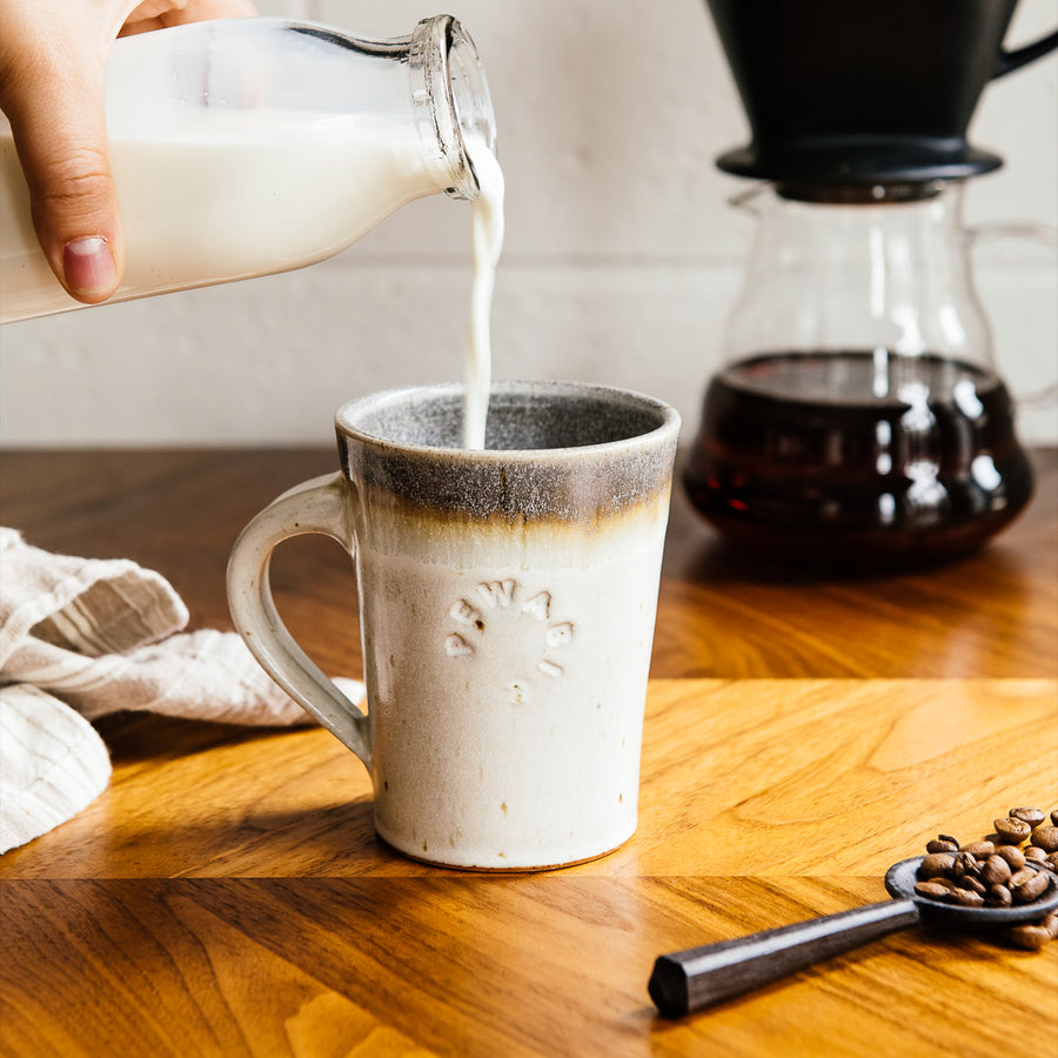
Query: What's the range from the camera to the spot at pixel (x=795, y=390)?
Result: 79.5 centimeters.
Query: depth from camera for the dark coffee in carafe at (x=858, y=459)
Result: 76.6 centimeters.
Query: Camera distance of the mug rim at (x=508, y=388)?
Result: 59.5 centimeters.
Query: Please tell me whether the ceramic mug at (x=486, y=615) or the spot at pixel (x=116, y=700) is farther from the camera.
Result: The spot at pixel (x=116, y=700).
